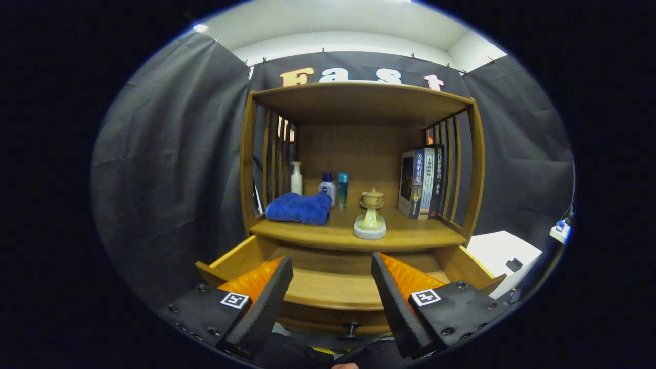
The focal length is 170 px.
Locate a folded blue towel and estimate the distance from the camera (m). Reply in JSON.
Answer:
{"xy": [300, 207], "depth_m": 0.431}

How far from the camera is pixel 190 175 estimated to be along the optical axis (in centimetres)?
64.5

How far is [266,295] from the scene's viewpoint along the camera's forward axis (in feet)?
0.252

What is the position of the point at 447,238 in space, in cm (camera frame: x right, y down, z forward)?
(28.6, 13.4, 32.8)

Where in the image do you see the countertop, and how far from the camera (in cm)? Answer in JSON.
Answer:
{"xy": [410, 233], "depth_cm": 38.1}

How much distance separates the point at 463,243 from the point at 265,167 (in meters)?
0.585

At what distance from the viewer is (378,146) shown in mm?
653

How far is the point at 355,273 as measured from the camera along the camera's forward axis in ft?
1.285

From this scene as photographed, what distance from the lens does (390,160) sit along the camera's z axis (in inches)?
25.78

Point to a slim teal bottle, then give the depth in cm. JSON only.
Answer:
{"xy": [343, 189], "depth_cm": 62.0}

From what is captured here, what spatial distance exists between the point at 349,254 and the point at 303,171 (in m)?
0.432

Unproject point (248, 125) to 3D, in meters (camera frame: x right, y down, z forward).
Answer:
(-0.207, -0.187, 0.348)

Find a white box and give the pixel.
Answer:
(505, 253)

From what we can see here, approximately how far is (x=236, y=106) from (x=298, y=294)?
1349mm

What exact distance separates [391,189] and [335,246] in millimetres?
432

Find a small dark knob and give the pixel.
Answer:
(350, 328)

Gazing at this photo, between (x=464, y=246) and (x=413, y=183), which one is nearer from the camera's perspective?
(x=464, y=246)

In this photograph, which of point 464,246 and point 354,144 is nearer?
point 464,246

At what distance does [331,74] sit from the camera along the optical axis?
101.2 cm

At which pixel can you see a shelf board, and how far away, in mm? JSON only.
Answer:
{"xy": [359, 99], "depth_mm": 385}

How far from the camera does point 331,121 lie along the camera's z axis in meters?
0.599

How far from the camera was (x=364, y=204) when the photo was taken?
2.059 ft

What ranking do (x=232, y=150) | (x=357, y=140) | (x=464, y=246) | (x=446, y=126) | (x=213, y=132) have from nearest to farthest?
(x=464, y=246) → (x=446, y=126) → (x=357, y=140) → (x=213, y=132) → (x=232, y=150)
